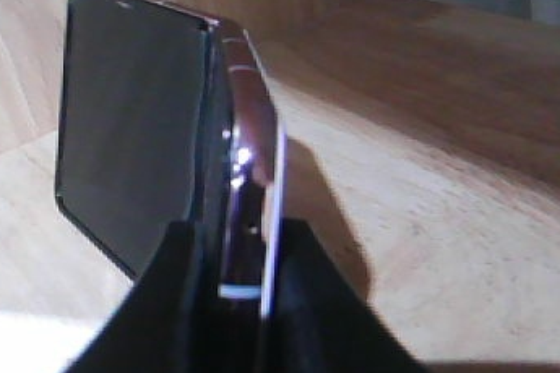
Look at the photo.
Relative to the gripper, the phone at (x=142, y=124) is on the left.
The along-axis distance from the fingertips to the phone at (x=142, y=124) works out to 3.4 inches.
